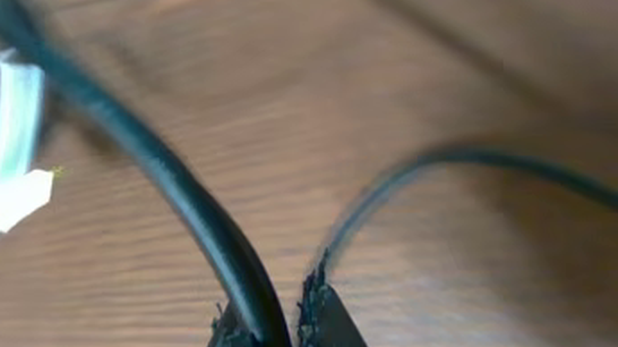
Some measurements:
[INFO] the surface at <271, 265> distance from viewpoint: 19.9 centimetres.
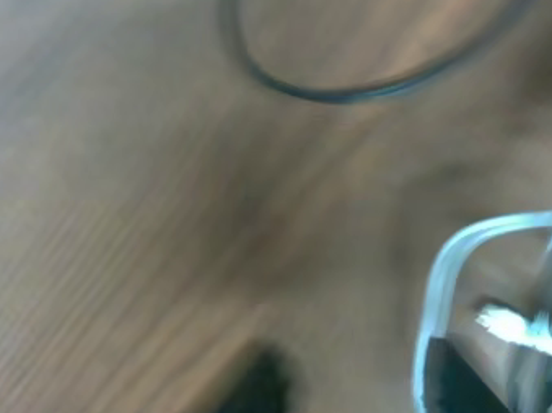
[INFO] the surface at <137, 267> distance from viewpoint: 29.1 centimetres.
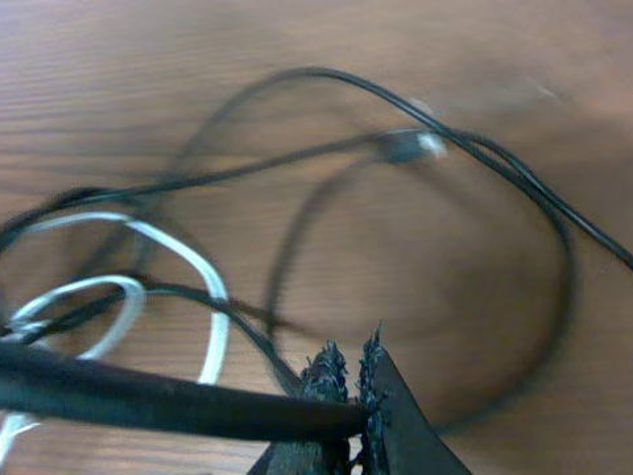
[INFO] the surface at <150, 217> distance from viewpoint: 24.9 centimetres.
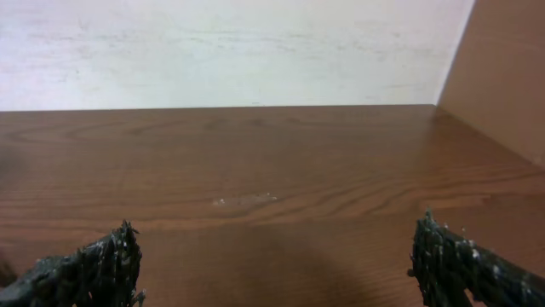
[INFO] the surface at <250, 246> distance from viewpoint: 29.5 centimetres.
